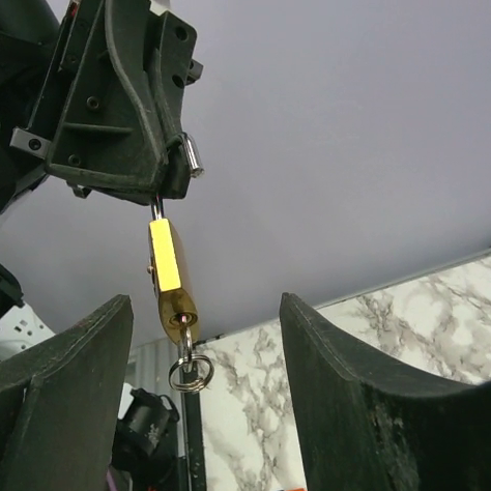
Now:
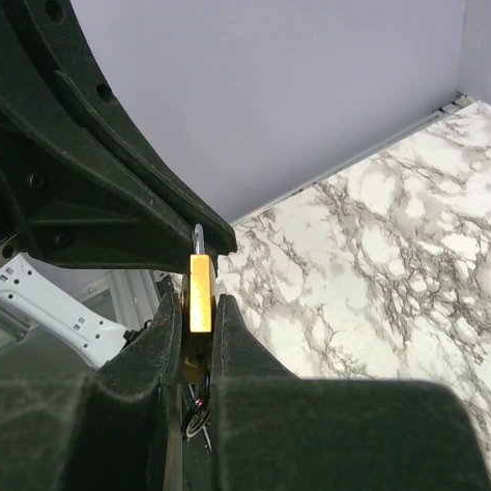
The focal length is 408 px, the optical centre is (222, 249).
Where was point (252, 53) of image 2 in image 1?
[310, 163]
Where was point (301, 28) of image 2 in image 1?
[359, 149]
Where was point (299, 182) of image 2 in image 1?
[344, 293]
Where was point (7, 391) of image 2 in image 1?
on the gripper
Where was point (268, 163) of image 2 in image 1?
[314, 268]
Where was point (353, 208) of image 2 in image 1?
[395, 326]
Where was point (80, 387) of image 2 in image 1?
on the gripper
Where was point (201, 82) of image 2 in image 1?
[260, 181]
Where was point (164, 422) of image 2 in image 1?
on the gripper
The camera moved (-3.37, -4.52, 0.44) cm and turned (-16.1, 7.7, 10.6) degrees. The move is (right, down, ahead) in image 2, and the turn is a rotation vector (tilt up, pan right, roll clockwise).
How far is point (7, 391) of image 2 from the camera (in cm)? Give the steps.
In image 1: it moves with the camera, so can't triangulate
Estimated depth: about 3.3 cm
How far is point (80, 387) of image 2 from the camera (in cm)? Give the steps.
In image 1: it moves with the camera, so can't triangulate
Estimated depth: about 3.4 cm
